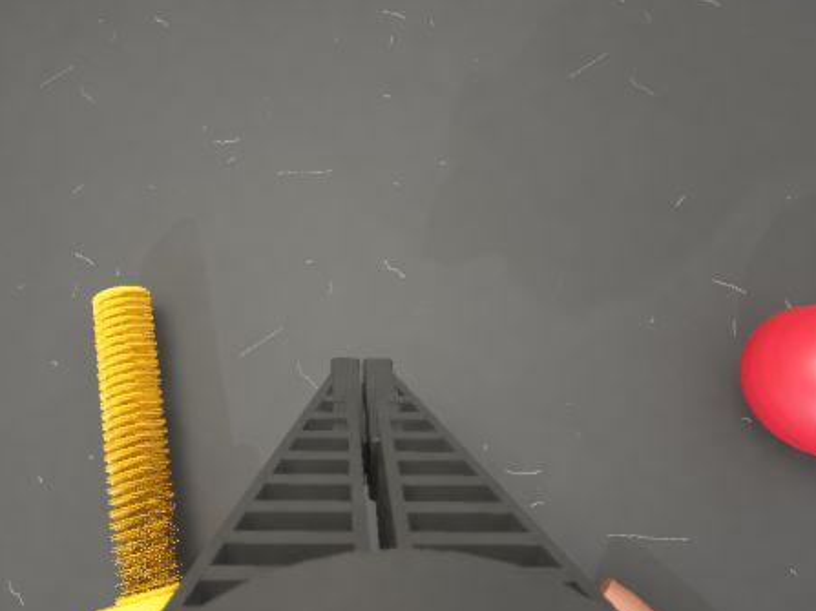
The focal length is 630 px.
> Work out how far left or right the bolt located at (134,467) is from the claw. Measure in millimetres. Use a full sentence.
Taken left-right from the claw, the bolt located at (134,467) is located 66mm left.
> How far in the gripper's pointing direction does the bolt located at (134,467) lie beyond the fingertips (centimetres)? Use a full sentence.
The remaining forward travel before the fingers are even with the bolt located at (134,467) is 1.2cm.
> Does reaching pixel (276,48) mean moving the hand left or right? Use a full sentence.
Compared with the jaws, pixel (276,48) is off to the left.
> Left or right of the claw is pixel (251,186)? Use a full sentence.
The lateral correction needed for pixel (251,186) is to the left.
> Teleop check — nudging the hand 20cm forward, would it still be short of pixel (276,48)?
Nope.
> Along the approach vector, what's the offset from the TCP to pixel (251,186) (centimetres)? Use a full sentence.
The forward distance from the fingertips along the tool axis to pixel (251,186) is 9.4cm.
